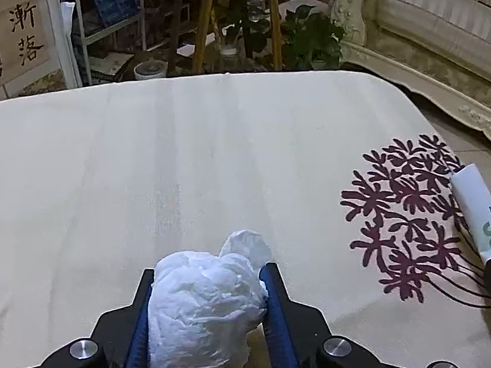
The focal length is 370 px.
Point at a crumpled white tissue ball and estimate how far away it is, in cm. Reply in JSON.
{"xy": [202, 323], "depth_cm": 8.8}
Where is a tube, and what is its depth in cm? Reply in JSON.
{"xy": [482, 215], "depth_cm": 13.3}
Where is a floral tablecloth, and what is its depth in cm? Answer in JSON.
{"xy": [26, 206], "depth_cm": 17.7}
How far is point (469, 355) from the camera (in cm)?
11.6
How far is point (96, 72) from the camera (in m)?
1.176
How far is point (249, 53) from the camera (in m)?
1.190
